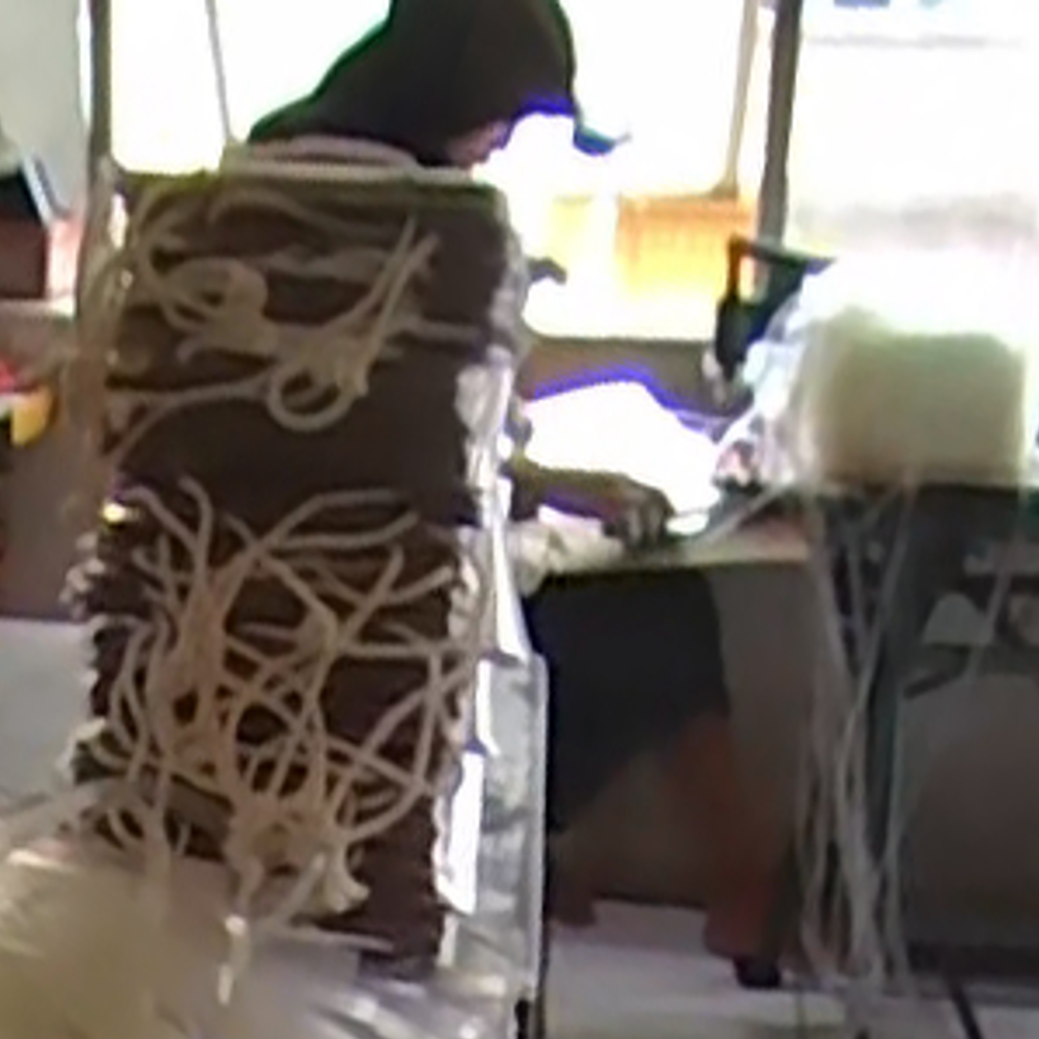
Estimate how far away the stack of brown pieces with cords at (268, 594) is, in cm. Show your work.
Opposite edges: (325, 139), (258, 906)
Actual size ≈ 20.6 cm
Size in the image = √((325 - 258)² + (906 - 139)²) = 770 px
Focal length ≈ 2060 px
Depth = focal length × actual size / size in the image = 2060 × 20.6 / 770 = 55.1 cm
